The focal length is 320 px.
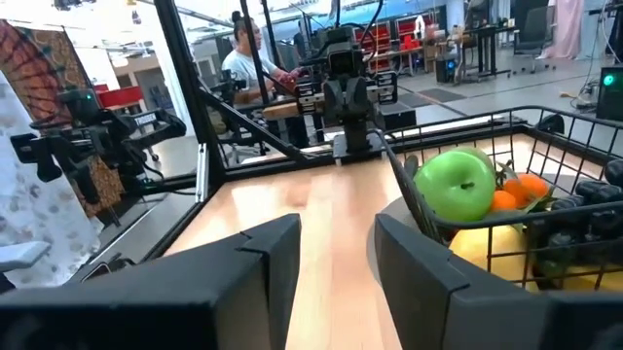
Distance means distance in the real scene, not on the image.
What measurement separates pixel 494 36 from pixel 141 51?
520.3 centimetres

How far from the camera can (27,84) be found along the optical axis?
2.096 meters

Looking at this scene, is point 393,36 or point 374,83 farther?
point 393,36

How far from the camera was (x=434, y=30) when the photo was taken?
4811 millimetres

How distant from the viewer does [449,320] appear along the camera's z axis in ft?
0.202

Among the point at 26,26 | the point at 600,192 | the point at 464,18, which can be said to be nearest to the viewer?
the point at 600,192

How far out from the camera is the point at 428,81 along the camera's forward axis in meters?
5.134

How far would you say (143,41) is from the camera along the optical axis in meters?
4.348

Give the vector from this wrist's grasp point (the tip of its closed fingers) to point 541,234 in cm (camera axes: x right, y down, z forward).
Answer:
(17.9, 3.1, 14.9)

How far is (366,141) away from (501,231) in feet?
1.580

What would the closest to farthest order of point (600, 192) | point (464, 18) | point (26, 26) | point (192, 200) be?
point (600, 192) < point (192, 200) < point (26, 26) < point (464, 18)

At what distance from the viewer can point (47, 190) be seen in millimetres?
2003

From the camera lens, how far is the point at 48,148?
2.008 feet

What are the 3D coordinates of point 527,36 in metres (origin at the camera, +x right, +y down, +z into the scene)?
(3.400, -2.176, 4.938)

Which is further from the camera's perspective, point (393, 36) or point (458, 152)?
point (393, 36)

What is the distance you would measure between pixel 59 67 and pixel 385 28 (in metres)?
4.181

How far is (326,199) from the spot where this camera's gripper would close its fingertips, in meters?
0.465

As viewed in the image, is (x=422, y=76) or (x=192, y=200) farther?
(x=422, y=76)

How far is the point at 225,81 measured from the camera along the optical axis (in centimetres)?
201.4

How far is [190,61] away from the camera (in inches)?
28.35

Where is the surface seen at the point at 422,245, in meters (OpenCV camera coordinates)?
(0.028, 0.018, 0.080)

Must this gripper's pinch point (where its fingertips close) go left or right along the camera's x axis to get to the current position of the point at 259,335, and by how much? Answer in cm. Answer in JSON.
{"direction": "left", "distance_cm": 1.9}

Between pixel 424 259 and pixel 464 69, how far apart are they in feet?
18.716

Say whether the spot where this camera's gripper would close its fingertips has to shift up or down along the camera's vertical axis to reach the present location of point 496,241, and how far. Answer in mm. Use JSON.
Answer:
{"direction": "down", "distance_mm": 38}

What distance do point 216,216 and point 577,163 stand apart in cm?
62.3

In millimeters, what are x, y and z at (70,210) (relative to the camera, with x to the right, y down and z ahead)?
(-1657, 250, 2151)

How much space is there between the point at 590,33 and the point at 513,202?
556.6 centimetres
